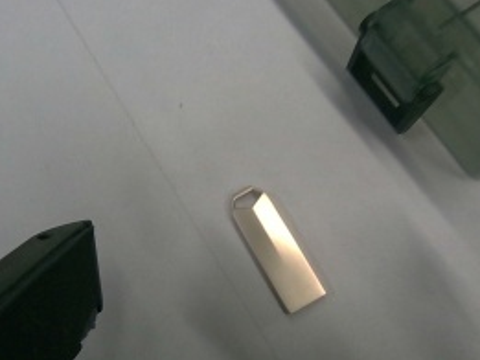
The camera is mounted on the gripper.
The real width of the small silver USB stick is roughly 1.3 centimetres.
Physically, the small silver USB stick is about 3.9 centimetres in length.
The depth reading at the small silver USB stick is 11.9 centimetres.
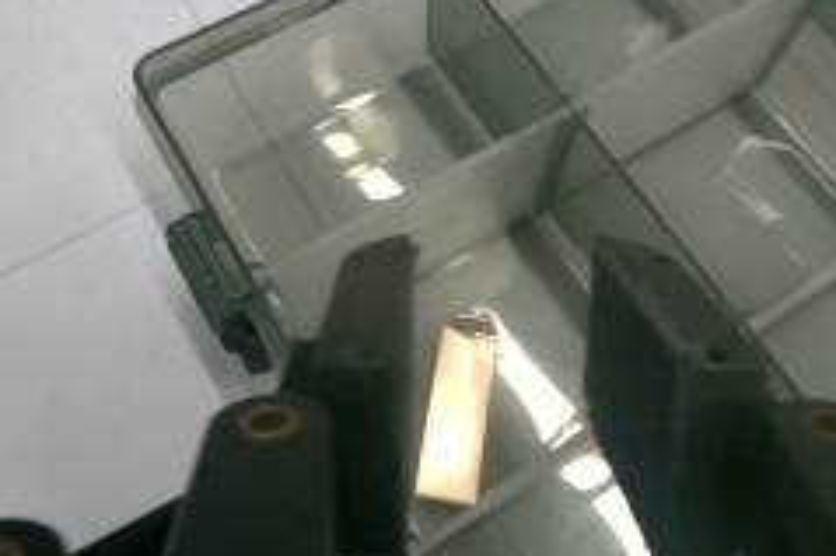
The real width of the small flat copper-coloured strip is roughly 1.2 centimetres.
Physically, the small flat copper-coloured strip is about 3.7 centimetres in length.
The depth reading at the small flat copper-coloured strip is 14.9 centimetres.
